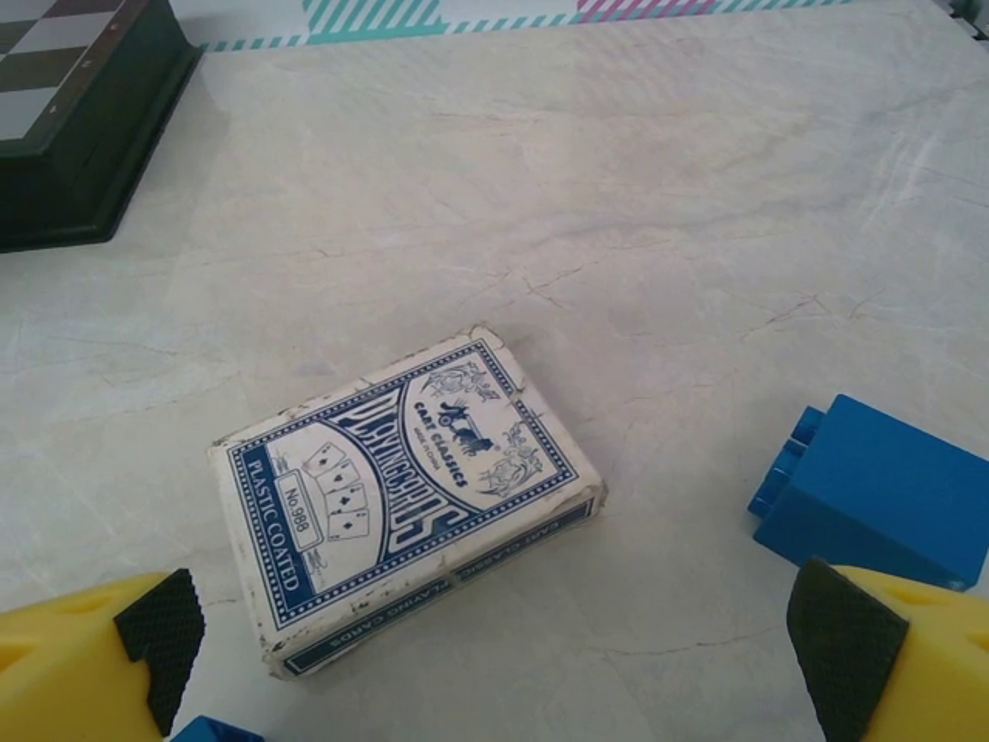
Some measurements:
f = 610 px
Query: Trimming a strip off just one side edge, which side, left or right, would you crop to cut out the blue-and-white playing-card deck but keep the blue block at (881, 492)? Answer in JSON.
Result: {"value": "left"}
Query: If the blue-and-white playing-card deck got shoved away from the blue block at (881, 492), would it move to the right from the camera's view? Answer in JSON.
Result: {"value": "no"}
